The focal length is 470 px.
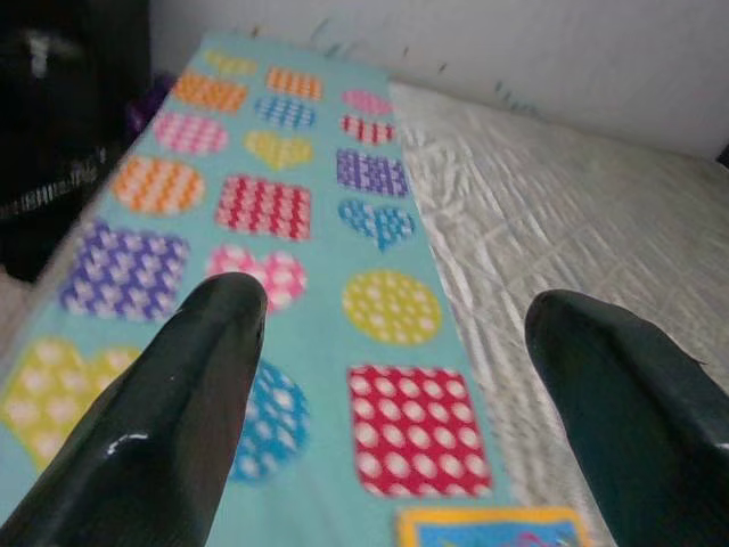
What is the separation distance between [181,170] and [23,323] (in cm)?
33.5

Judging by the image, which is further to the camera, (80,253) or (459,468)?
(80,253)

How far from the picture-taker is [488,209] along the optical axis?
0.882 m

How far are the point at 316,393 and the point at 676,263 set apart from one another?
32.19 inches

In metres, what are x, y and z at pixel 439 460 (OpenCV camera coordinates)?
(0.071, 0.184, 0.449)

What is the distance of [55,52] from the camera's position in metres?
0.902

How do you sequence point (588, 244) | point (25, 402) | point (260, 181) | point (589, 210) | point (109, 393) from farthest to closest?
point (589, 210) → point (588, 244) → point (260, 181) → point (25, 402) → point (109, 393)

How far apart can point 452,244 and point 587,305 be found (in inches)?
26.72

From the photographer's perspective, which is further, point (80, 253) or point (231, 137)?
point (231, 137)

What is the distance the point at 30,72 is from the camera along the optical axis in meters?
0.911

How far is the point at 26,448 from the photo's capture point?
0.360 meters

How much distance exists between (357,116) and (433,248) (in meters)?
0.461

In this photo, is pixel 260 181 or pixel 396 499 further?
pixel 260 181

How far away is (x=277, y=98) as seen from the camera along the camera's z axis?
0.989 meters

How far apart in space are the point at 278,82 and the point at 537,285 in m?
0.730

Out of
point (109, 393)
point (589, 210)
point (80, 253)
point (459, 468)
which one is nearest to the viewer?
point (109, 393)

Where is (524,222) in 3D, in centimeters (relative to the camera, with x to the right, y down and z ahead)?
(30.0, -9.4, 87.6)

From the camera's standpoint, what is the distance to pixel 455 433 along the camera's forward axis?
0.478m

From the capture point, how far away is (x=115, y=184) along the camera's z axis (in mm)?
638

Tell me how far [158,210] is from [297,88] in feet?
1.865

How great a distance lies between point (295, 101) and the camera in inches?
39.46

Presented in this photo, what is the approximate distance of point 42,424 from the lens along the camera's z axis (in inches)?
14.85

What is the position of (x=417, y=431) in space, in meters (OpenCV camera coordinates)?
(0.051, 0.161, 0.467)
